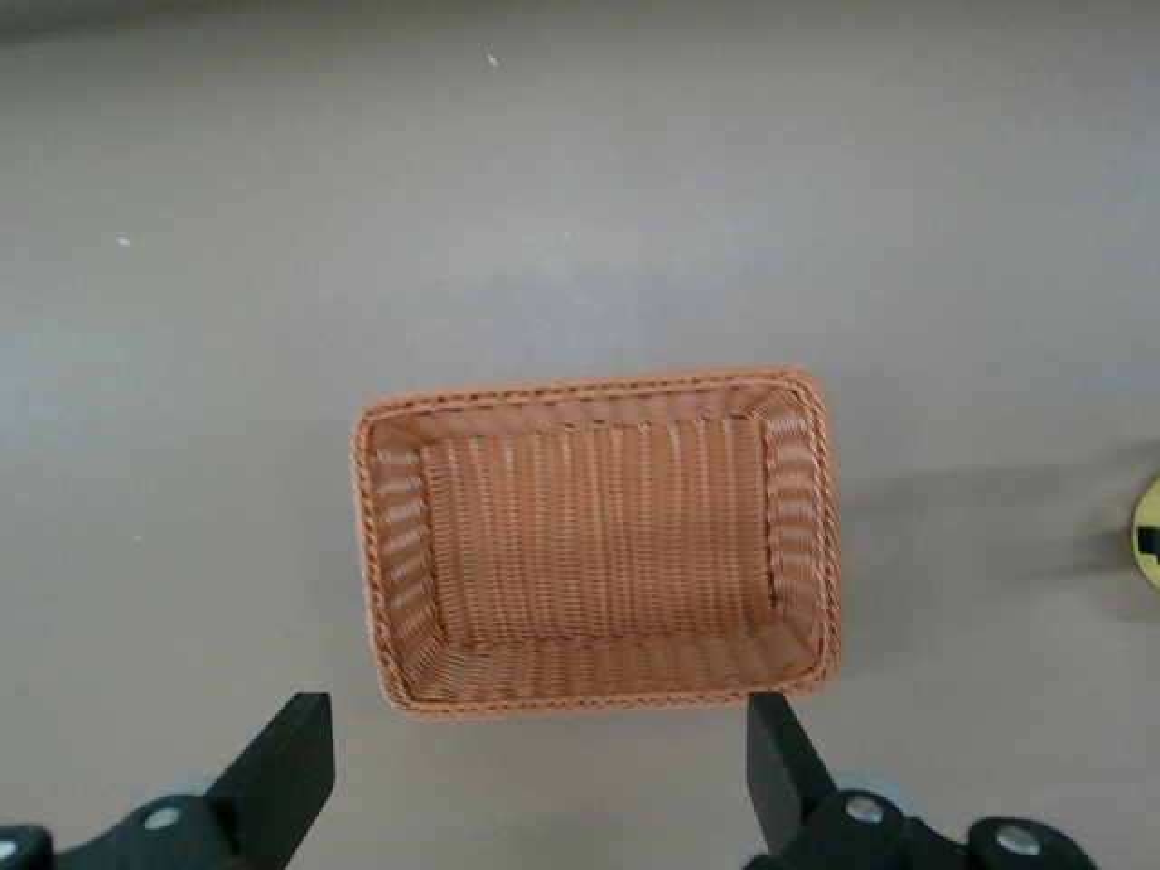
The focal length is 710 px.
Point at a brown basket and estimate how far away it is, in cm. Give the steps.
Location: (613, 542)
Edges: (363, 561), (835, 529)
Apparent size = sqrt((835 - 363)**2 + (561 - 529)**2) = 473 px
Physical size ~ 34.2 cm
Depth = focal length * physical size / apparent size = 710 * 34.2 / 473 = 51.3 cm
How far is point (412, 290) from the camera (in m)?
0.566
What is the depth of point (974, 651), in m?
0.568
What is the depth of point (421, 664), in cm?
54.7
